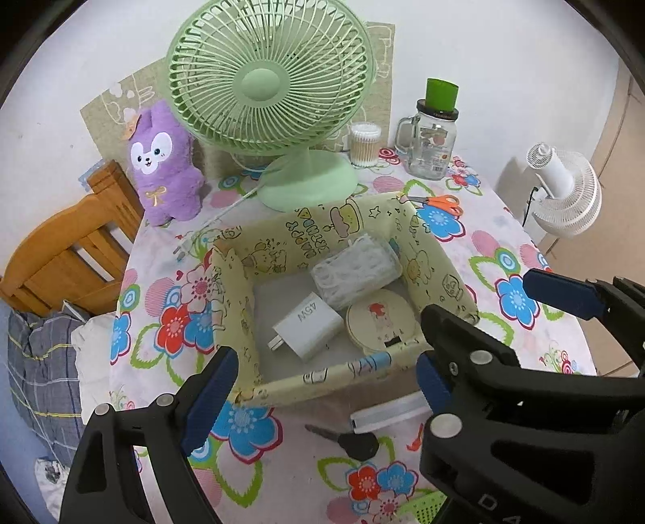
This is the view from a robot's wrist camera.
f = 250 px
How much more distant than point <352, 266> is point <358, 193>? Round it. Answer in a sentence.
The additional distance from the camera to point <358, 193>, beyond point <352, 266>, is 13 cm.
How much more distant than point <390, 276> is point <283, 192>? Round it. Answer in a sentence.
The additional distance from the camera to point <283, 192>, beyond point <390, 276>, is 13 cm.
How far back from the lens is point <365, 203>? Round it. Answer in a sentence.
Point <365, 203> sits 24 cm from the camera.
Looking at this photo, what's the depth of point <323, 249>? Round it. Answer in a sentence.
The camera sees point <323, 249> at a depth of 27 cm.
